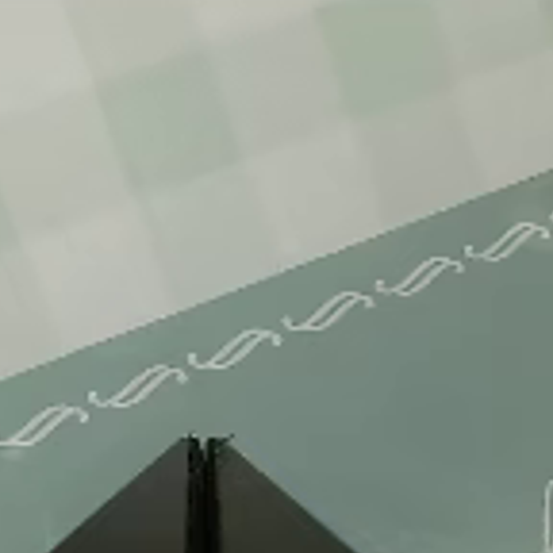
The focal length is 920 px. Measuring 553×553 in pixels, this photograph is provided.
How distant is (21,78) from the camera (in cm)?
29.2

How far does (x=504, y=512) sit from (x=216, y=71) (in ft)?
0.617

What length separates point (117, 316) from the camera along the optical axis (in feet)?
0.988

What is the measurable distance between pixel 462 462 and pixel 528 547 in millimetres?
42

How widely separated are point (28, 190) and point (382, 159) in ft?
0.394

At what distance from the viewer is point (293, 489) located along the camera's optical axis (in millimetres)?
318

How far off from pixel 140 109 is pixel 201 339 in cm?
7.8

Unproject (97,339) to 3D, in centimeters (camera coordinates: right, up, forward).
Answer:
(-5.9, -2.1, 30.0)

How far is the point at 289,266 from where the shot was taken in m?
0.316

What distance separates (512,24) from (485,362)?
0.393ft

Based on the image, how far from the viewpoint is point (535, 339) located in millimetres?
341

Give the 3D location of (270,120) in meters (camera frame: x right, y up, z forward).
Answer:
(-0.002, 0.052, 0.313)

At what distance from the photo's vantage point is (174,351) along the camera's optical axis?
306 millimetres

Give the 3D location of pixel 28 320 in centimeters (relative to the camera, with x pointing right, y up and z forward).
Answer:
(-8.0, -1.4, 29.4)

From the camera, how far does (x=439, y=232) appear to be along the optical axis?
0.331 meters

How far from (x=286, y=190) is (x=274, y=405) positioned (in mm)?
73

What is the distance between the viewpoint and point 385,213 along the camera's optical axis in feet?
1.066

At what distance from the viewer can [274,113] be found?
0.314 metres
